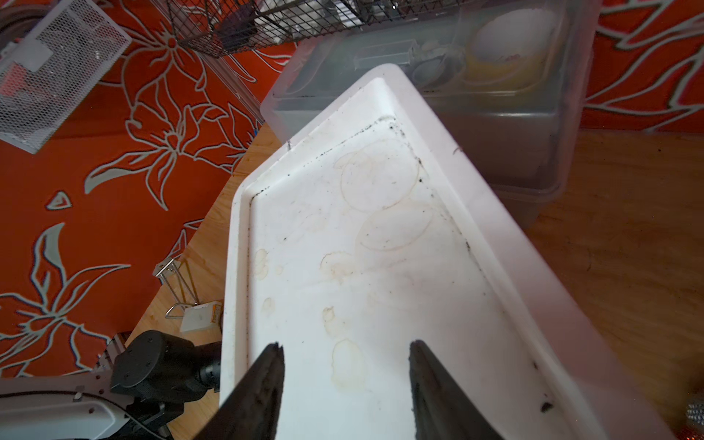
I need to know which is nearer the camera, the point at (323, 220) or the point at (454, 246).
The point at (454, 246)
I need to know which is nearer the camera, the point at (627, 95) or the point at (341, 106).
The point at (341, 106)
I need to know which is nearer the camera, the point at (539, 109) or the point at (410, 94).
The point at (410, 94)
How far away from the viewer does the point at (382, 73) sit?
7.5 inches
